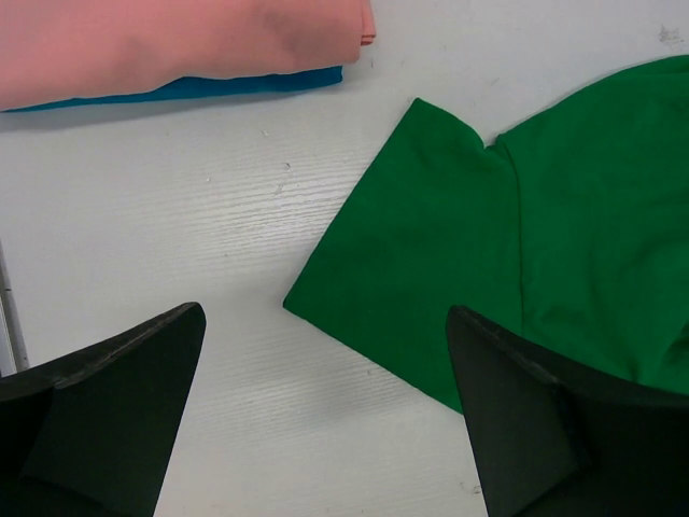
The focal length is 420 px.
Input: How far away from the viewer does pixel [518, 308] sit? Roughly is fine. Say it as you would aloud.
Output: thirty centimetres
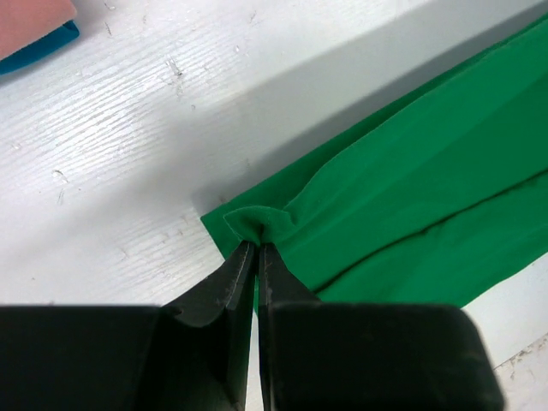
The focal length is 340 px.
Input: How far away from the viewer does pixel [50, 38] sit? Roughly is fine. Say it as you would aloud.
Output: eighteen centimetres
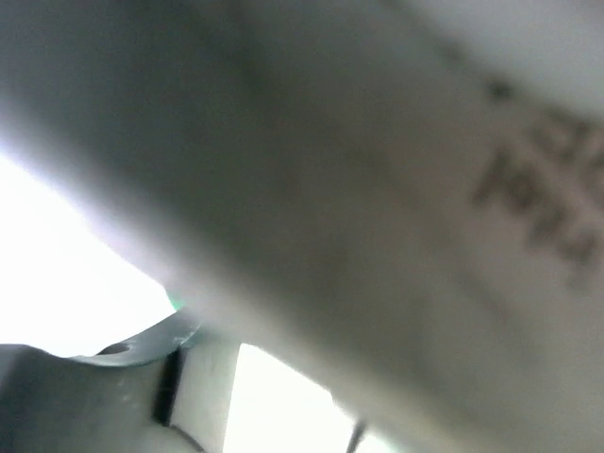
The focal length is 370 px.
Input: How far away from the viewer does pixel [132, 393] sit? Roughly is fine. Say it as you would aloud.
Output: six centimetres
